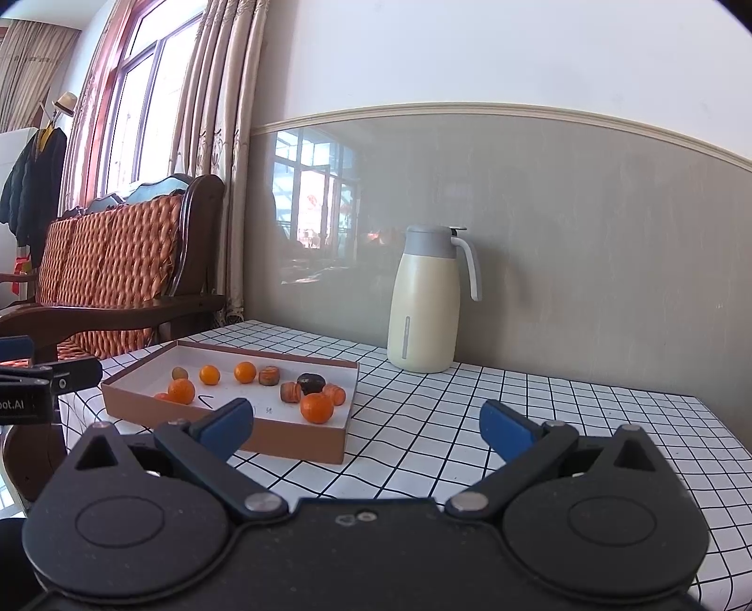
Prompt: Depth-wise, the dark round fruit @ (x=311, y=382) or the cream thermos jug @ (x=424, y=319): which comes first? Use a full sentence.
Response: Of the dark round fruit @ (x=311, y=382) and the cream thermos jug @ (x=424, y=319), the camera is closer to the dark round fruit.

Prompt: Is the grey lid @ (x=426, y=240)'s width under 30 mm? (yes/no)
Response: No.

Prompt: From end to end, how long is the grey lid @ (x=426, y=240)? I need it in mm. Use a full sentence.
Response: The physical length of the grey lid @ (x=426, y=240) comes to roughly 85 mm.

